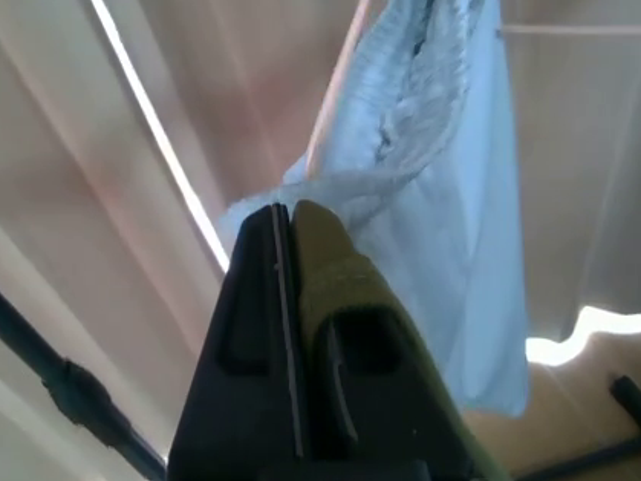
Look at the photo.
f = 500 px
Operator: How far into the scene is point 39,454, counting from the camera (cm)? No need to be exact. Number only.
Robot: 86
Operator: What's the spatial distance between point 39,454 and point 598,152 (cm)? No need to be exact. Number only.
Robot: 106
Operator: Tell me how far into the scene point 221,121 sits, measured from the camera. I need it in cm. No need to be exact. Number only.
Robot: 53
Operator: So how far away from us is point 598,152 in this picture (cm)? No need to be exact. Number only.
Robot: 75
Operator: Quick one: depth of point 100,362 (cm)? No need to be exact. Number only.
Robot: 74
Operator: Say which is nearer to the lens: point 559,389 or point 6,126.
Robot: point 6,126
